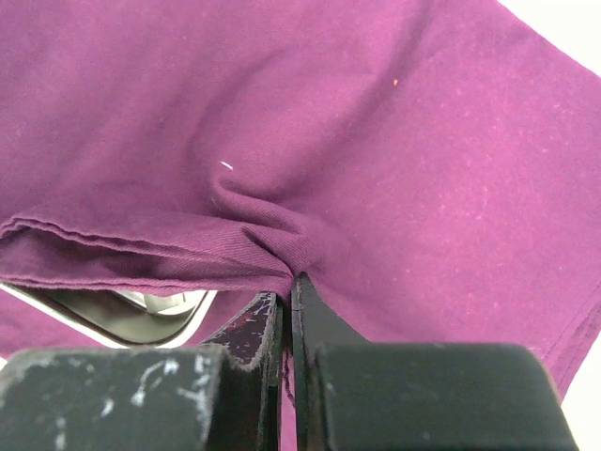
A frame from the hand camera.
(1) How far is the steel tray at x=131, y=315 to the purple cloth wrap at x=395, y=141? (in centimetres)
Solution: Approx. 17.0 centimetres.
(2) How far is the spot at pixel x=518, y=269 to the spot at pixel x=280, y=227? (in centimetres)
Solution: Approx. 15.1 centimetres.
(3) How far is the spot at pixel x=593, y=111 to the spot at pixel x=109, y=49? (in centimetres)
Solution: Approx. 28.2 centimetres.
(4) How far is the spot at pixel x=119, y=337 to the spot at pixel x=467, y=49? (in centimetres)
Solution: Approx. 24.4 centimetres.
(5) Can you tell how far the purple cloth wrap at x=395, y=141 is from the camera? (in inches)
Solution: Approx. 8.2 inches.
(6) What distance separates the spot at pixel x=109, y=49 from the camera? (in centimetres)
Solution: Approx. 18.1 centimetres.
